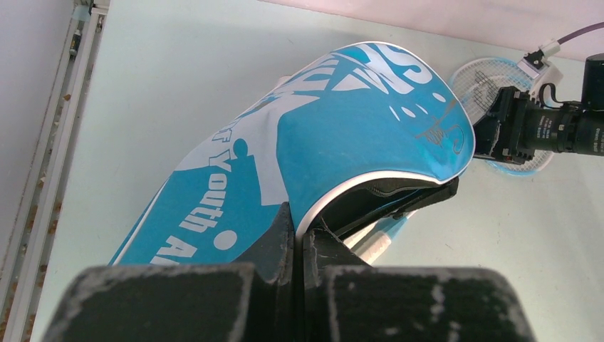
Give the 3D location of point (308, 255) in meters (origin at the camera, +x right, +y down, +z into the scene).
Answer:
(0.001, 0.023, 0.085)

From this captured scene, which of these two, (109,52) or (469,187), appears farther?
(469,187)

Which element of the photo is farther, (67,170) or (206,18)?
(206,18)

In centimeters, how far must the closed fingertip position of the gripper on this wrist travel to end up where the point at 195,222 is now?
5.6

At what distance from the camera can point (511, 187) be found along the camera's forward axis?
1.771ft

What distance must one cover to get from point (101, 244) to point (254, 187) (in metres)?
0.313

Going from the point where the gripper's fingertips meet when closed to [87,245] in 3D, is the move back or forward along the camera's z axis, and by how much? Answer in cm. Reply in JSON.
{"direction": "forward", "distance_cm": 20.6}

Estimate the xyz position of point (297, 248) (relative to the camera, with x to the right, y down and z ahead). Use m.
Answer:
(-0.002, 0.024, 0.095)

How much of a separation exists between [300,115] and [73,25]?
52.9 cm

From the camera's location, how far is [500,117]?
427 millimetres

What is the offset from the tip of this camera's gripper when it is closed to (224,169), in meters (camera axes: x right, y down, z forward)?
(-0.042, -0.019, 0.019)

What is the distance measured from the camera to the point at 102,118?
16.01 inches

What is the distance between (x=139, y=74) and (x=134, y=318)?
49.0 cm

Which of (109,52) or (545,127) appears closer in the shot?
(545,127)

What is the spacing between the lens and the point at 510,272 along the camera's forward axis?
48.3 cm

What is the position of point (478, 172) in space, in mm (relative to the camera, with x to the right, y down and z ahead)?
(307, 1, 533)

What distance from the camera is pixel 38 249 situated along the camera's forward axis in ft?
1.182

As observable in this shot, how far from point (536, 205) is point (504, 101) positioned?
0.786 feet

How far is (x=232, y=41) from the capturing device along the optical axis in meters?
0.496

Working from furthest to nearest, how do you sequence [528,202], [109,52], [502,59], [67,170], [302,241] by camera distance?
[502,59] > [528,202] > [109,52] > [67,170] > [302,241]

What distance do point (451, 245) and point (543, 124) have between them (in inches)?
8.30

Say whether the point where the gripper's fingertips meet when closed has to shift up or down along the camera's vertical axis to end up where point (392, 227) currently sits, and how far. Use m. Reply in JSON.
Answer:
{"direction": "down", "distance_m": 0.062}

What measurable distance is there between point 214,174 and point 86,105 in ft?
1.150

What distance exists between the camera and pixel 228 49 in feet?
1.606

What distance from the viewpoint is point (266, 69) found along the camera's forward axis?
495mm

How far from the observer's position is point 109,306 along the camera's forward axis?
32mm

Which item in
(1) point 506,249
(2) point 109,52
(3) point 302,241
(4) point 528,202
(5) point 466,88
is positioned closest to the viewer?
(3) point 302,241
